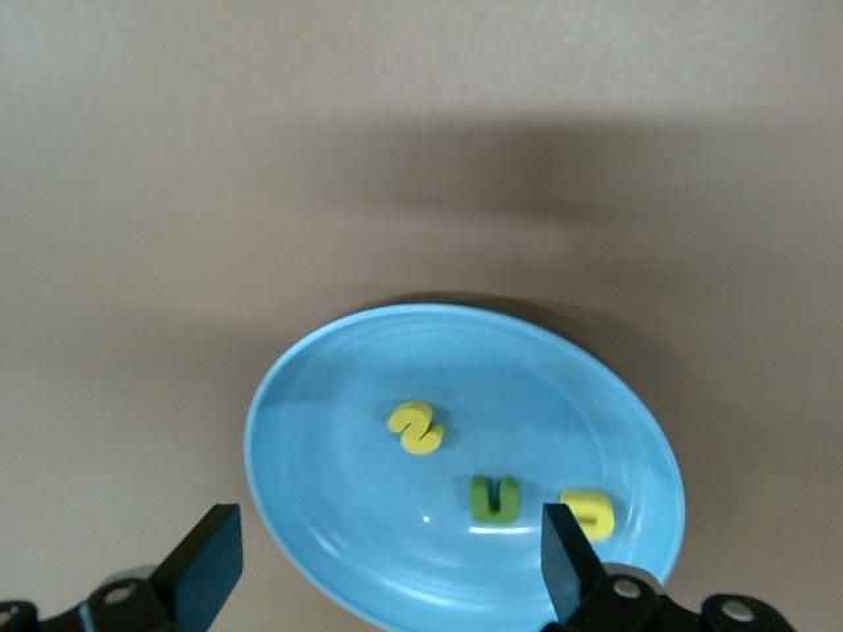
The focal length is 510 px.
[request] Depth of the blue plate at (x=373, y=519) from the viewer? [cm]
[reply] approximately 27.0 cm
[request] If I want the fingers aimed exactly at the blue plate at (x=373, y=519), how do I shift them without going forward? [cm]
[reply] 1.8 cm left, then 5.2 cm down
